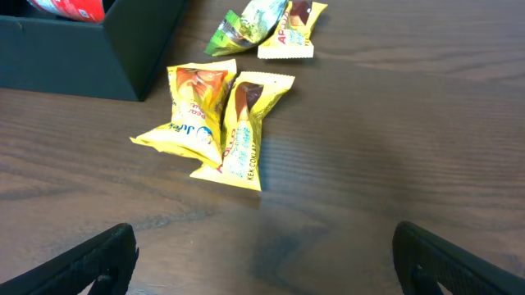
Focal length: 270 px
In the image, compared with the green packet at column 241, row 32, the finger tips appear lower.
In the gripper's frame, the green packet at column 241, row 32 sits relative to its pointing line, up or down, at 65 mm up.
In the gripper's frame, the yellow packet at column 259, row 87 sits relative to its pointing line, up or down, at 24 mm up.
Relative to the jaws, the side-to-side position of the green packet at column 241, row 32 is 19 mm left.
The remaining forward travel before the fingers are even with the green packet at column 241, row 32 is 208 mm.
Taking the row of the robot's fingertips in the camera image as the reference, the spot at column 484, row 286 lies below it.
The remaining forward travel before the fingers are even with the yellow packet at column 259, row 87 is 150 mm.
